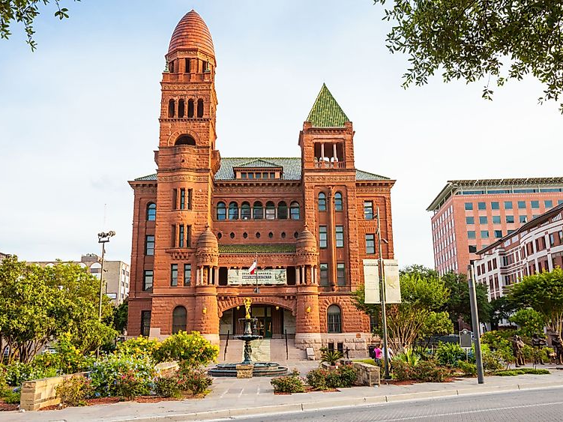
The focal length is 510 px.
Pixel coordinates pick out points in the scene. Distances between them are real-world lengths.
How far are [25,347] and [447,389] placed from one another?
60.6ft

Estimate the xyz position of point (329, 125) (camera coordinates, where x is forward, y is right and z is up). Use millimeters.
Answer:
(53181, 5029, 8951)

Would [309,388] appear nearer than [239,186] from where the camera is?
Yes

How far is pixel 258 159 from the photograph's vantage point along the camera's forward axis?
5892 centimetres

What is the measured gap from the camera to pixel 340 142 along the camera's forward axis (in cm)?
5273

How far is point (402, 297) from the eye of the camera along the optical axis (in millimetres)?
32762

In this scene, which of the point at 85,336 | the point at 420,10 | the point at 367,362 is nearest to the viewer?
the point at 420,10

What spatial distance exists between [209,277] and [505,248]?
51.4 meters

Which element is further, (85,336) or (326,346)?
(326,346)

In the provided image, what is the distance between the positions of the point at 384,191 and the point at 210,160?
18847 mm

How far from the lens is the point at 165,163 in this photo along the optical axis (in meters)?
50.0

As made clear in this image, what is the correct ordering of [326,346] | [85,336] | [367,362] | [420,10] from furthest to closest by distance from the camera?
[326,346] > [367,362] > [85,336] > [420,10]

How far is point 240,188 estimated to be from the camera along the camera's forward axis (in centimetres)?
5388

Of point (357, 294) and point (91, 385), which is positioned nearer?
point (91, 385)

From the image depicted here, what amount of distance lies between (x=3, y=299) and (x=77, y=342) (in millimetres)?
4734

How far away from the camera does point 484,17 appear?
374 inches

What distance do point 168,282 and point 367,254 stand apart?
66.4ft

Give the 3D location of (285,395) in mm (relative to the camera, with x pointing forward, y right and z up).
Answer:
(18656, 167, -6767)

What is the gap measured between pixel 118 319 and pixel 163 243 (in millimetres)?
18241

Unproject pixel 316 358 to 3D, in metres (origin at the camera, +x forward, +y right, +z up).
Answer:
(44.12, 3.06, -12.83)

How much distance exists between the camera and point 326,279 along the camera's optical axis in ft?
164

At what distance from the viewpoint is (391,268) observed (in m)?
24.5

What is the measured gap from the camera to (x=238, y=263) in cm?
4860
